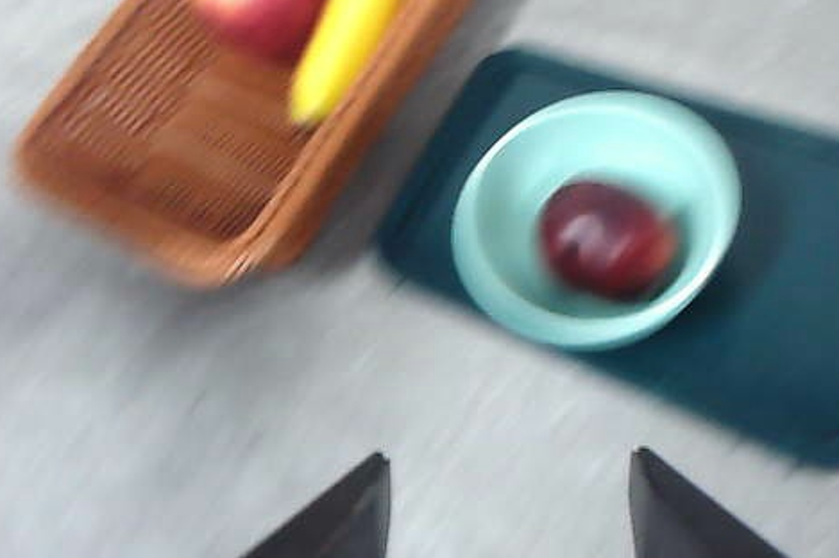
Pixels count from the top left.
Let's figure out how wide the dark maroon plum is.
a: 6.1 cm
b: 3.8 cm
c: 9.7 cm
a
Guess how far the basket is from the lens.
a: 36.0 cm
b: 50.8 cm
b
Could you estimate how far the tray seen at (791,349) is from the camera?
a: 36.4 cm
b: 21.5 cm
a
